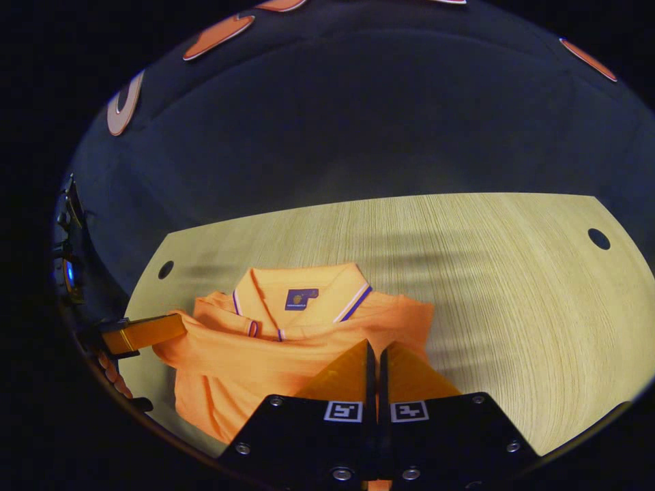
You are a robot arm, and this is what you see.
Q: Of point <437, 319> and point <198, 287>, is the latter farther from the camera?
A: Yep.
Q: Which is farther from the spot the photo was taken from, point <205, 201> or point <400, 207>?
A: Point <205, 201>.
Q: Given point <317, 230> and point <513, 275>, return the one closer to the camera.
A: Point <513, 275>.
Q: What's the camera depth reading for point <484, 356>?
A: 5.0 inches.
